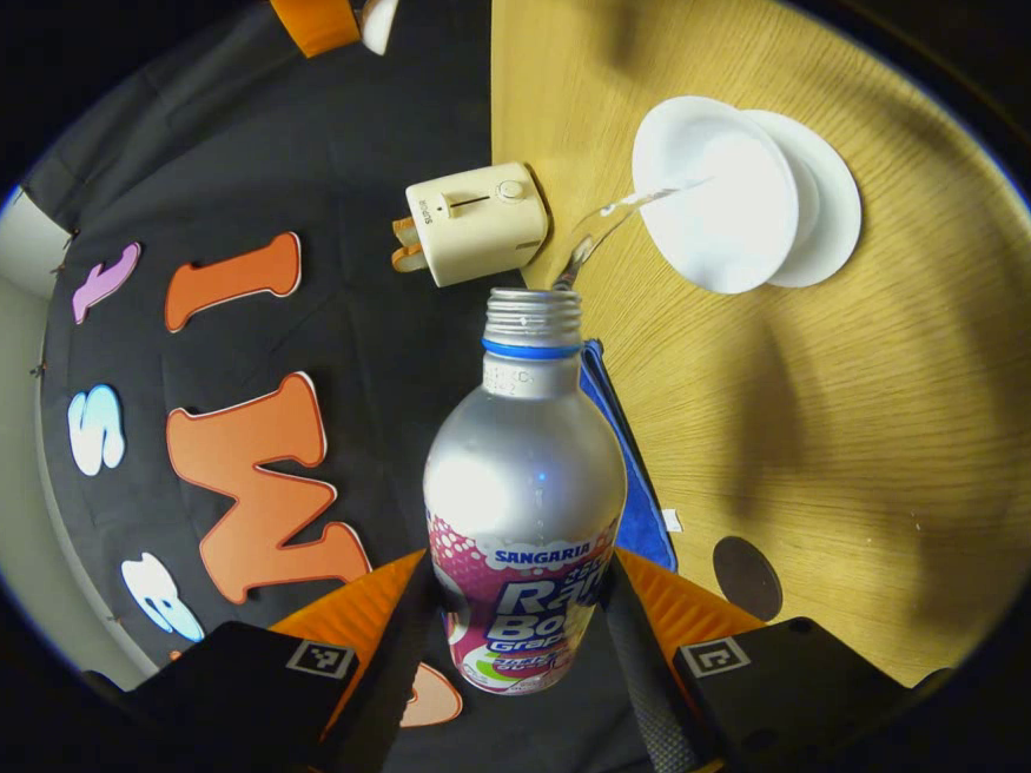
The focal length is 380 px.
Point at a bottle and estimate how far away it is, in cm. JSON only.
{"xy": [522, 464], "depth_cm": 8.9}
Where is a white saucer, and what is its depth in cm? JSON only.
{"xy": [794, 276], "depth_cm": 10.8}
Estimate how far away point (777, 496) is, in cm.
17.7
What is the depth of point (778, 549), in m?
0.180
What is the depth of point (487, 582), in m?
0.094
